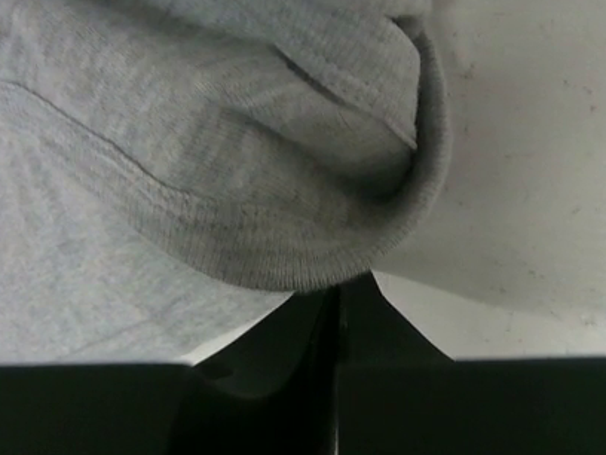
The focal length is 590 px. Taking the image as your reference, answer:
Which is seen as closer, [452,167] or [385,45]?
[385,45]

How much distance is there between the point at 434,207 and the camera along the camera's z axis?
13.1 centimetres

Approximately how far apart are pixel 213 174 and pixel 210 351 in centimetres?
12.5

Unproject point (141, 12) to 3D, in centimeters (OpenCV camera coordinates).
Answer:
(-2.6, -3.5, 9.6)

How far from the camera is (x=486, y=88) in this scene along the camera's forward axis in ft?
0.362

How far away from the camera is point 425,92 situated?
0.103 meters

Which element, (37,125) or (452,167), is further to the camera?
(452,167)

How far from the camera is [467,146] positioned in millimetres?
119

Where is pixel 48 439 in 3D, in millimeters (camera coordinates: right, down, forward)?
(-14, 11, 34)

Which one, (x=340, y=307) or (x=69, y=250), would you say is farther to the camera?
(x=69, y=250)

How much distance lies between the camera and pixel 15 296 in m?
0.254

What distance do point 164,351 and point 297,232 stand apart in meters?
0.134

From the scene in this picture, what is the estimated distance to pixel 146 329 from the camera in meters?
0.215

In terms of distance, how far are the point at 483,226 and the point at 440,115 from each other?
34 mm

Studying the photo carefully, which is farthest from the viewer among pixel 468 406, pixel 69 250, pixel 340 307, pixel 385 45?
pixel 69 250

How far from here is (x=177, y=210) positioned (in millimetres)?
93

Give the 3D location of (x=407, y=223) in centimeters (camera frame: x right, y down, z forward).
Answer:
(2.0, -0.1, 10.8)

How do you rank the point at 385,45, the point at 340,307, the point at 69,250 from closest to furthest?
the point at 385,45, the point at 340,307, the point at 69,250

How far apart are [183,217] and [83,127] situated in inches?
0.87

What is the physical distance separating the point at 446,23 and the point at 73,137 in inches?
2.76

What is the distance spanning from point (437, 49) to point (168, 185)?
59mm

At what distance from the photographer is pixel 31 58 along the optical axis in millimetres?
97

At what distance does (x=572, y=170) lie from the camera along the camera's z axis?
0.109 metres
